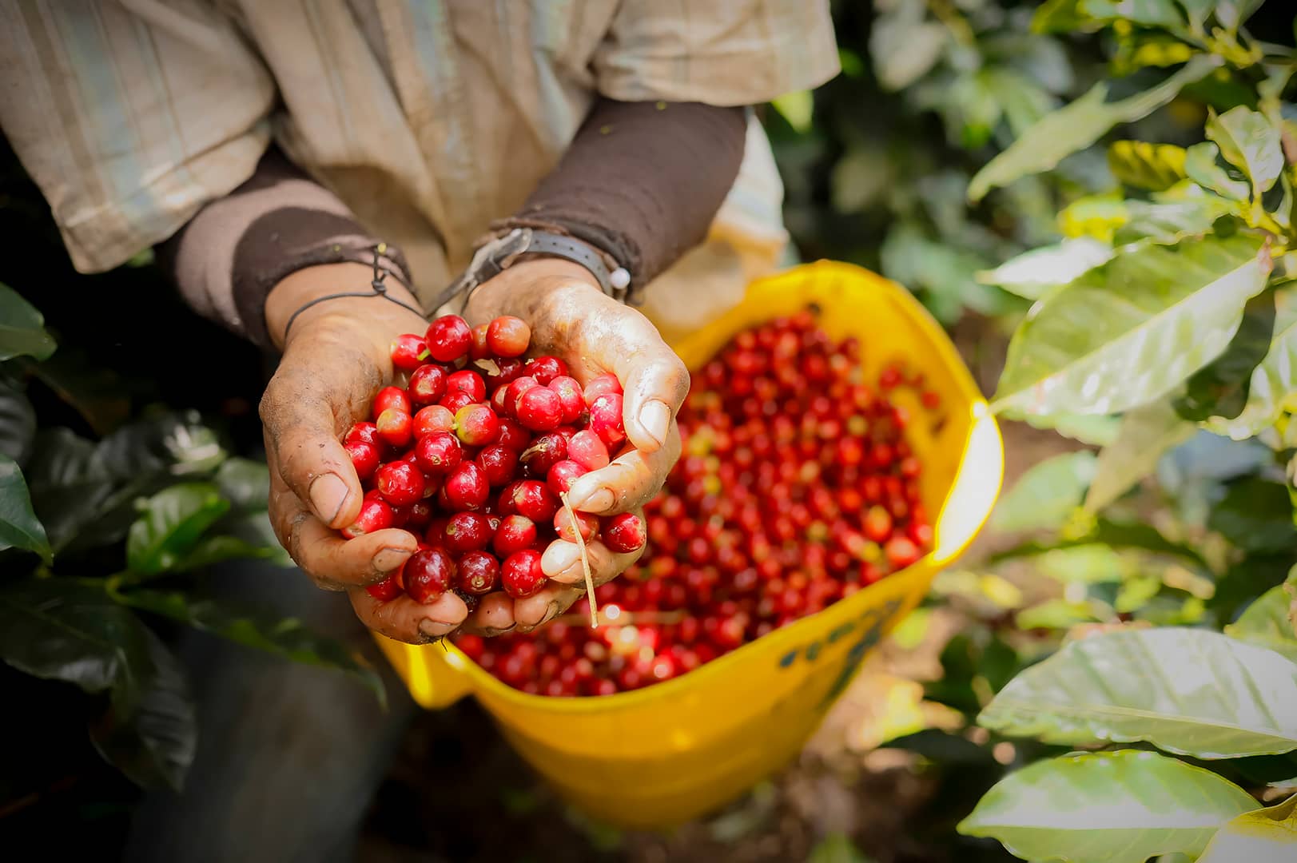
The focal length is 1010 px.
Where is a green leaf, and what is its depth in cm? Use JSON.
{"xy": [1130, 326], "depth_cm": 38.9}
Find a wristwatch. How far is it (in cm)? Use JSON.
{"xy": [541, 245], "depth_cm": 45.2}
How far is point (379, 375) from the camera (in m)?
0.435
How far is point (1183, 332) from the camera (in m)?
0.380
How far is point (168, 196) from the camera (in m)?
0.457
